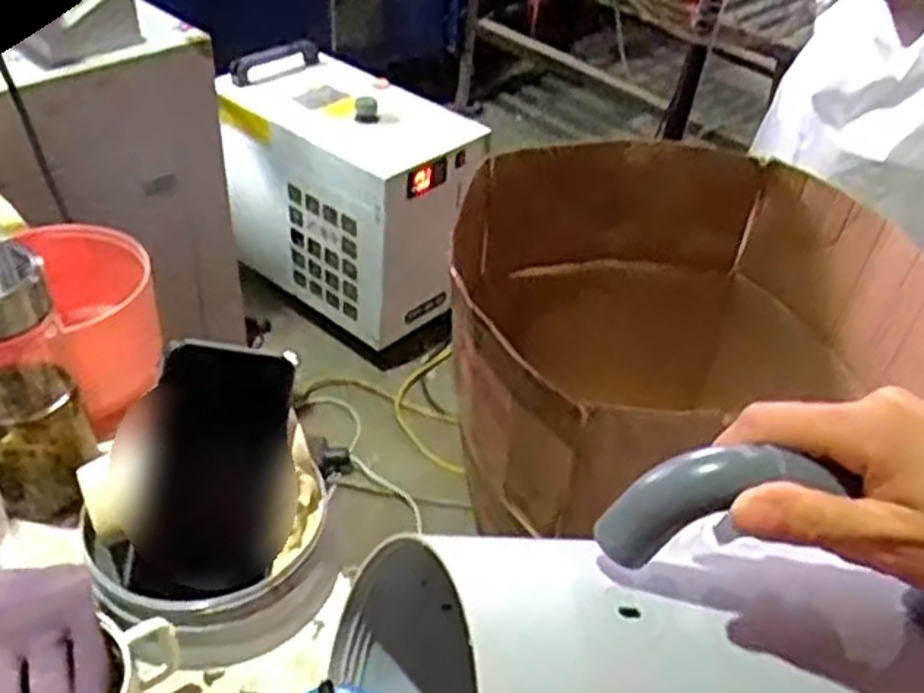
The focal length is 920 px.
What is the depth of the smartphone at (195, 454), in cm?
59.1
